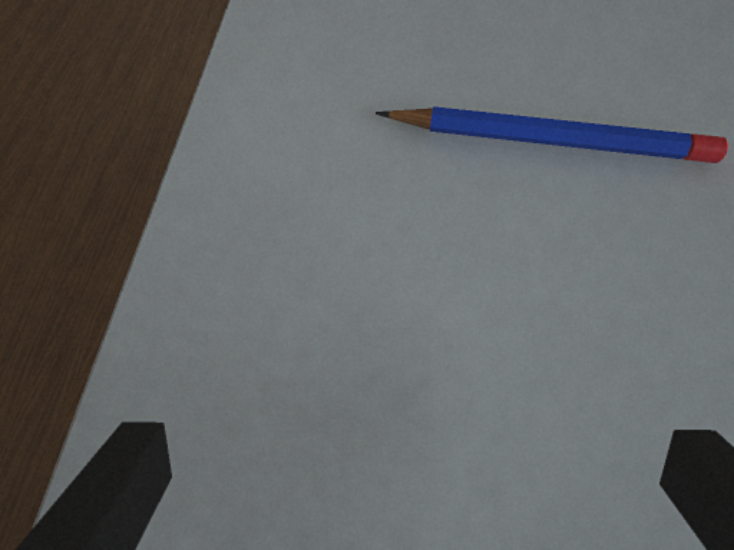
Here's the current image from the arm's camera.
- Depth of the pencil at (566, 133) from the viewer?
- ~200mm
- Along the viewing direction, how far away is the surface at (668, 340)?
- ~162mm
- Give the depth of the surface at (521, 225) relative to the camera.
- ~186mm
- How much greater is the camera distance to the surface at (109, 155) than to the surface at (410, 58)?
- ~1043mm
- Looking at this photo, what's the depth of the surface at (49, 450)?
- ~900mm
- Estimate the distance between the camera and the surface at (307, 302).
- ~171mm
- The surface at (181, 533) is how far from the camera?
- ~135mm
